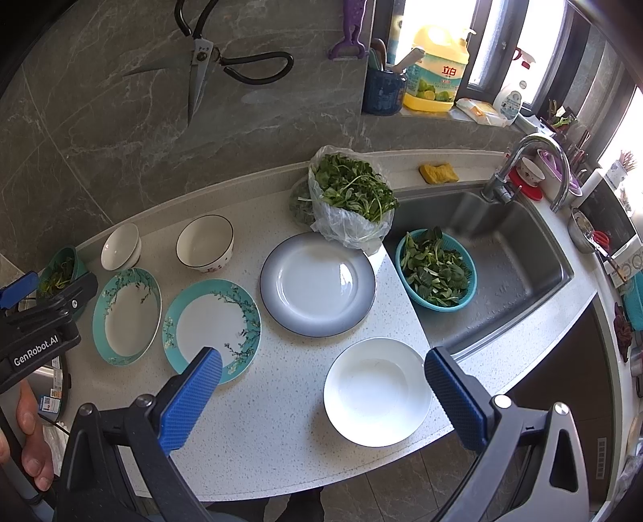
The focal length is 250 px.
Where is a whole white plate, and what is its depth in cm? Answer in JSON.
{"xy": [316, 283], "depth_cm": 42.8}
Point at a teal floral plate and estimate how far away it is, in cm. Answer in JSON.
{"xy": [215, 314], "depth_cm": 40.1}
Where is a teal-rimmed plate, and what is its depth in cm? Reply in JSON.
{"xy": [125, 321], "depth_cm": 38.3}
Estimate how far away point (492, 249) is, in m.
0.762
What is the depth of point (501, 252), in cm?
75.7
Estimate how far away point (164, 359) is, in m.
0.363
